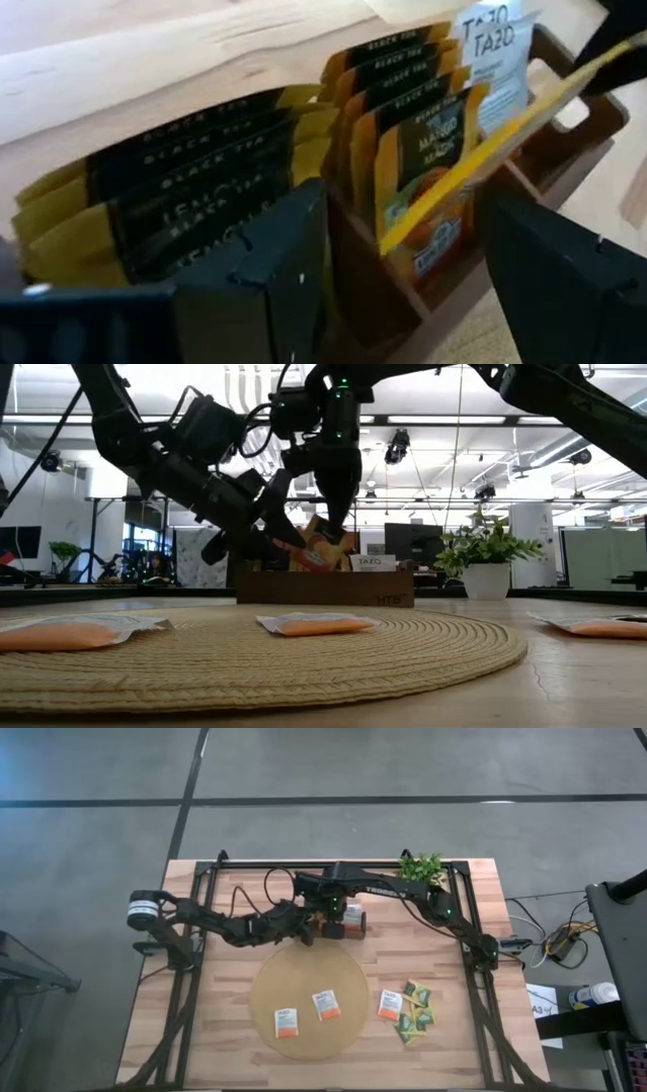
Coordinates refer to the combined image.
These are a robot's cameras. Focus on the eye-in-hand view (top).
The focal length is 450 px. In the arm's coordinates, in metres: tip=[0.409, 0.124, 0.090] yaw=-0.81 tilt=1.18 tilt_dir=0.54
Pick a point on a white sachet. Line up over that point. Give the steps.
White sachet: at (496, 40)
Where the gripper would land: (295, 310)
Gap right in the picture ≈ 0.055 m
Gap up in the picture ≈ 0.105 m
Picture right, in the arm's axes = (cos(yaw), sin(yaw)) = (cos(-0.81), sin(-0.81)) = (0.689, -0.724)
Picture up, in the arm's axes = (-sin(yaw), cos(yaw)) = (0.724, 0.689)
Move = gap right × picture right + gap up × picture up = 0.055 × (0.689, -0.724) + 0.105 × (0.724, 0.689) = (0.114, 0.033) m
Goal = tip + move = (0.409, 0.124) + (0.114, 0.033) = (0.523, 0.157) m
Distance to move = √(0.114² + 0.033²) = 0.119 m
Lined up to begin with (within 0.02 m)? 0.119 ≥ 0.02, so no
